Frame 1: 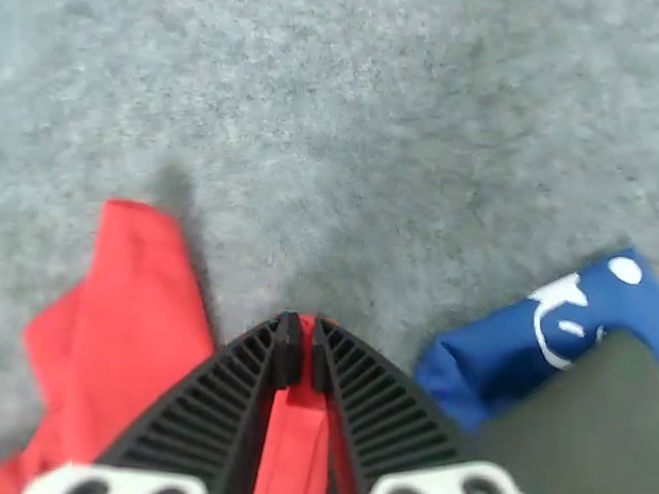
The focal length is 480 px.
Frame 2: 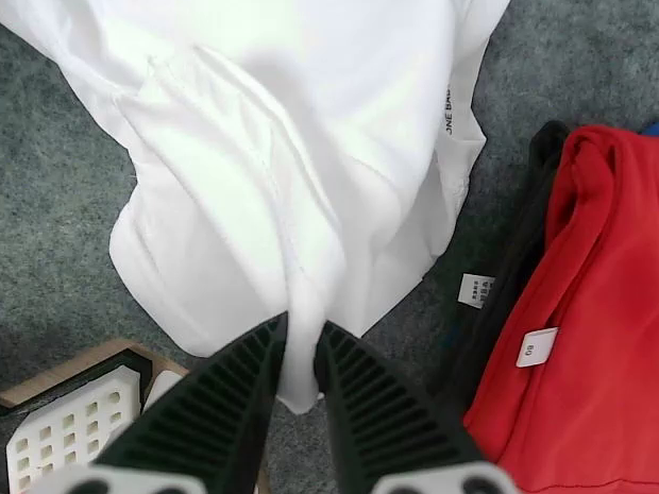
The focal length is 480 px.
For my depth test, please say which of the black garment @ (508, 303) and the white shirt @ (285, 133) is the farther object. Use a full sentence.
Between the white shirt @ (285, 133) and the black garment @ (508, 303), the one that lies farther from the camera is the black garment.
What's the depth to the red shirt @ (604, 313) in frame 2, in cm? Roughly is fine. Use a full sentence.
Looking through the camera, the red shirt @ (604, 313) in frame 2 is about 18cm away.
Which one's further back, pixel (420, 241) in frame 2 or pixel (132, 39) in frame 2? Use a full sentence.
Comparing how far pixel (420, 241) in frame 2 and pixel (132, 39) in frame 2 are from the camera, the farther is pixel (420, 241) in frame 2.
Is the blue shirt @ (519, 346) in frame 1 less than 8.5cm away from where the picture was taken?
no
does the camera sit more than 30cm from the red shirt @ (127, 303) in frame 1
no
